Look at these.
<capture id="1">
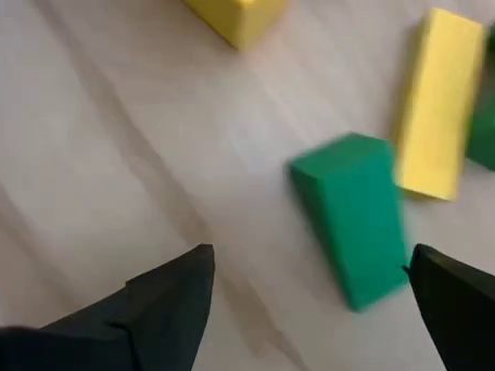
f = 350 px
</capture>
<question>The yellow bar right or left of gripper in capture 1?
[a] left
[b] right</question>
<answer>b</answer>
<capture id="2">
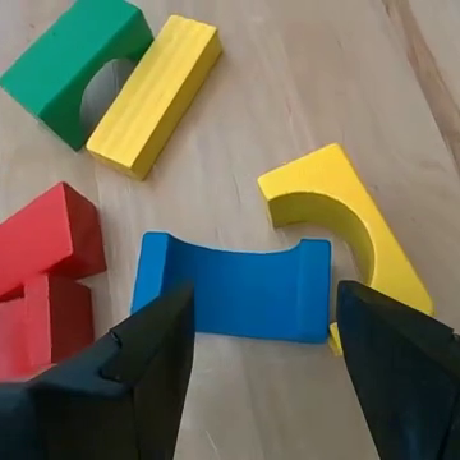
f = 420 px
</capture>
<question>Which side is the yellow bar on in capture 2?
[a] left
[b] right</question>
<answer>a</answer>
